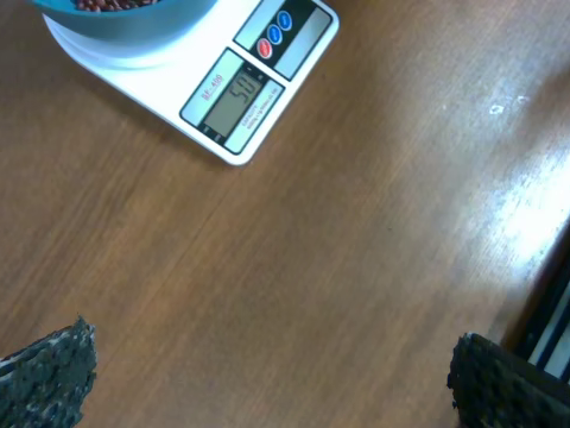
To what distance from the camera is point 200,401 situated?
0.287 metres

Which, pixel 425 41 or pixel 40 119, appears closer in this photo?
pixel 40 119

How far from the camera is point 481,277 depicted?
1.031 feet

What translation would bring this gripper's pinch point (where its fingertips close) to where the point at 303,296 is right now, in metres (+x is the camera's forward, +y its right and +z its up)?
(0.207, 0.017, -0.031)

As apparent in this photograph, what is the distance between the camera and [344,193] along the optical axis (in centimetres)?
31.5

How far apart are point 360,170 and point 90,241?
221 millimetres

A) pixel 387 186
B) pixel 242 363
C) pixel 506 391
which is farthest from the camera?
pixel 387 186

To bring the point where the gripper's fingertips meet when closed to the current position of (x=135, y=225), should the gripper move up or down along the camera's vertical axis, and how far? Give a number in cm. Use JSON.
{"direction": "up", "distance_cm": 2.5}

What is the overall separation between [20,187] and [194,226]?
0.139 metres

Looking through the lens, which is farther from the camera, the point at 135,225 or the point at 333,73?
the point at 333,73

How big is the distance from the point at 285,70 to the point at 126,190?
158mm

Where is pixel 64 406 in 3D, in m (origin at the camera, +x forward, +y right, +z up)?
(0.082, -0.048, -0.042)

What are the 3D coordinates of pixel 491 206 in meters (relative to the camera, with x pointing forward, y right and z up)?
(0.322, 0.172, 0.006)

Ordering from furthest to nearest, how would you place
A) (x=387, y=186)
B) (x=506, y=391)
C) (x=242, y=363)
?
(x=387, y=186) > (x=242, y=363) > (x=506, y=391)

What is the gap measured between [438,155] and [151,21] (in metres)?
0.239

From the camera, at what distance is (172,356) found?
290mm

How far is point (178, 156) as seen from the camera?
0.308m

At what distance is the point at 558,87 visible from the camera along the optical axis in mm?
340

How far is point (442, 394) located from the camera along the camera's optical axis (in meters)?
0.301

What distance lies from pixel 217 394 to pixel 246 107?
220 millimetres

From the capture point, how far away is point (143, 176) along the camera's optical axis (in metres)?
0.304

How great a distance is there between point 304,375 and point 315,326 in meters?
0.037

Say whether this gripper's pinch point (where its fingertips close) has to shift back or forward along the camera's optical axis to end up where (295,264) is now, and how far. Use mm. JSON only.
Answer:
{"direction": "forward", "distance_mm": 209}

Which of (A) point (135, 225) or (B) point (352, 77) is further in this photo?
(B) point (352, 77)

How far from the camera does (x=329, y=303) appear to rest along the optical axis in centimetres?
30.3

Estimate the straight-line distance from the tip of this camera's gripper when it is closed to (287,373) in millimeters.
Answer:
218

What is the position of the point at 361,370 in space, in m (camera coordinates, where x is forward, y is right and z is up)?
(0.298, 0.059, -0.121)
